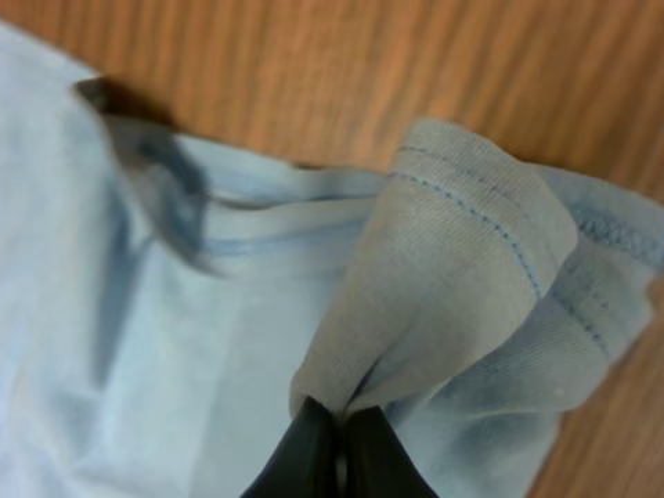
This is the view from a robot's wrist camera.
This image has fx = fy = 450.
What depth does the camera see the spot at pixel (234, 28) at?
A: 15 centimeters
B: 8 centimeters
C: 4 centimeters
A
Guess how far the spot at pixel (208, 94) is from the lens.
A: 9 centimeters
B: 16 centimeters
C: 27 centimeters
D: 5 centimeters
B
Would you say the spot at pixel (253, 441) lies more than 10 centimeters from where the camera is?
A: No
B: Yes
B
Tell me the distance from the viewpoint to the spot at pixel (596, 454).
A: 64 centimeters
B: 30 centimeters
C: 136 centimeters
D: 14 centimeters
D
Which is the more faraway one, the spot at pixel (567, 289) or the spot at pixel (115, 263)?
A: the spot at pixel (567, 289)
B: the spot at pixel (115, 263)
B
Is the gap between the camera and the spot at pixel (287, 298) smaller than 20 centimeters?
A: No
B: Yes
B
